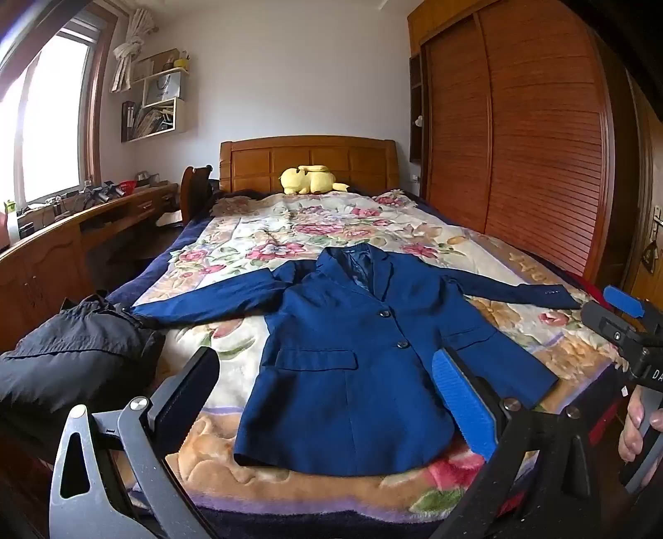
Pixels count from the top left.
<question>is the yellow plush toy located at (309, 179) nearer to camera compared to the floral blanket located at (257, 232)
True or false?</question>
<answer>False.</answer>
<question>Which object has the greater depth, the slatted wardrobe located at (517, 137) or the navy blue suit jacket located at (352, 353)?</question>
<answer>The slatted wardrobe.</answer>
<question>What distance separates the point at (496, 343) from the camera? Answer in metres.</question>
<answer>0.387 m.</answer>
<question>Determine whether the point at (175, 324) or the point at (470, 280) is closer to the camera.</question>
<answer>The point at (175, 324).</answer>
